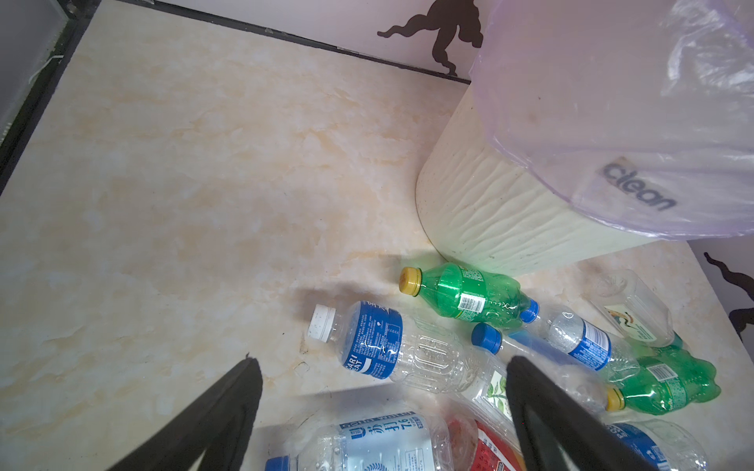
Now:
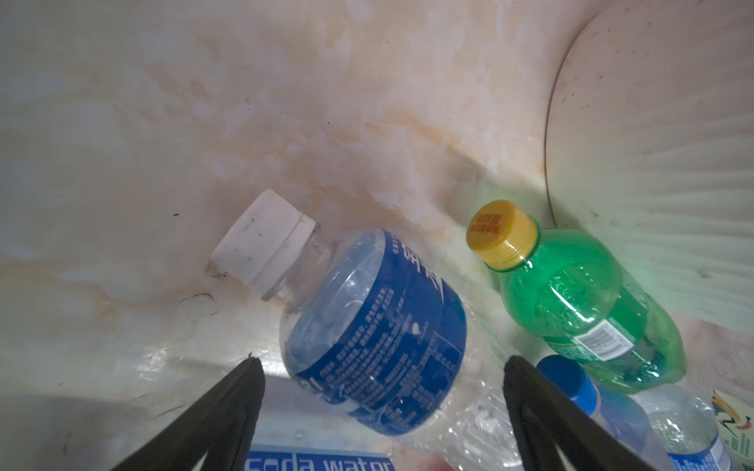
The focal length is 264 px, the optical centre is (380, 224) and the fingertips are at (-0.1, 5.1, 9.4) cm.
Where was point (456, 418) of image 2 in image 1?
[408, 353]
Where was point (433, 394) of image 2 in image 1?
[395, 344]
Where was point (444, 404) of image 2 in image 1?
[401, 348]
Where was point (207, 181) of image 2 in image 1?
[290, 315]
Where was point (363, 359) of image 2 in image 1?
[364, 339]
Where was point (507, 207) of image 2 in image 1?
[405, 269]
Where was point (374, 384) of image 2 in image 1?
[371, 347]
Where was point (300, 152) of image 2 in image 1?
[320, 288]
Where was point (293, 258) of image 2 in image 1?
[331, 324]
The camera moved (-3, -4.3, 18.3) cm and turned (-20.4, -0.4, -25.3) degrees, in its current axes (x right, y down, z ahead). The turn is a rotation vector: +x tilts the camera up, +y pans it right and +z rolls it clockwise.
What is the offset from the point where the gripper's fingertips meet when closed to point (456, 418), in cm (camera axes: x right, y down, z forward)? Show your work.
In image 1: (408, 353)
Lens distortion: small
Corrected for the turn = (408, 353) rotated by (20.4, 0.4, 25.3) degrees = (374, 253)
Shift in y = 253 - 418 = -165 px
Pixels from centre = 253 - 224 = 29 px
Depth = (focal length * move down - pixels from centre * move ahead) / shift = (264 * (-4.3) - 29 * 18.3) / (-165) = (-1135.2 - 530.7) / (-165) = -1665.9 / (-165) = 10.1 cm
Right of the camera ~ 2.9 cm
Down from the camera ~ 7.0 cm
Offset = (right, down, depth) - fingertips = (2.9, 7.0, 10.1) - (-0.1, 5.1, 9.4) = (3.0, 1.9, 0.7) cm
Between the fingers? no
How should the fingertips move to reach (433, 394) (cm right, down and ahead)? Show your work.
In image 1: (395, 344)
Lens distortion: small
Corrected for the turn = (395, 344) rotated by (20.4, 0.4, 25.3) degrees = (367, 241)
Shift in y = 241 - 394 = -153 px
Pixels from centre = 241 - 224 = 17 px
Depth = (focal length * move down - pixels from centre * move ahead) / shift = (264 * (-4.3) - 17 * 18.3) / (-153) = (-1135.2 - 311.1) / (-153) = -1446.3 / (-153) = 9.5 cm
Right of the camera ~ 1.9 cm
Down from the camera ~ 5.7 cm
Offset = (right, down, depth) - fingertips = (1.9, 5.7, 9.5) - (-0.1, 5.1, 9.4) = (2.0, 0.6, 0.1) cm
Between the fingers? yes
